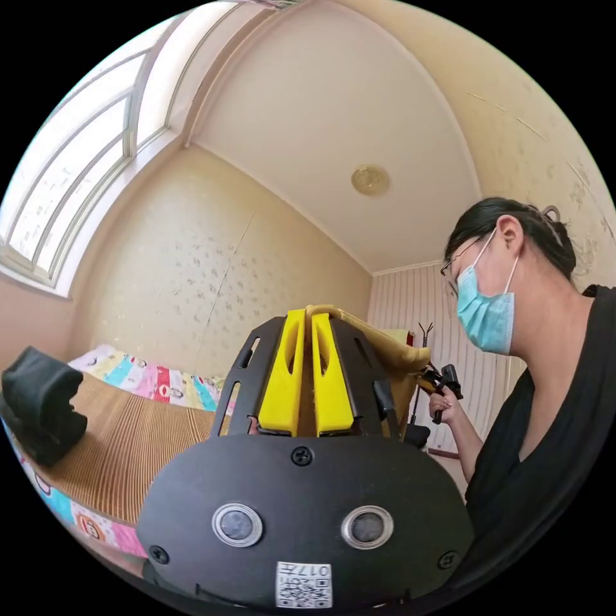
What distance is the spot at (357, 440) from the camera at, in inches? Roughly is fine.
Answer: 2
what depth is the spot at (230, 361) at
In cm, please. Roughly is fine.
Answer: 185
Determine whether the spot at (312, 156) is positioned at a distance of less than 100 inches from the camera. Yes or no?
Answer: Yes.
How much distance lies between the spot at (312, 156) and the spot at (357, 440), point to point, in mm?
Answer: 2502
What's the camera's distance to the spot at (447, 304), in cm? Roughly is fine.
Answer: 245
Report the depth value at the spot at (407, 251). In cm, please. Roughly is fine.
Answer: 284
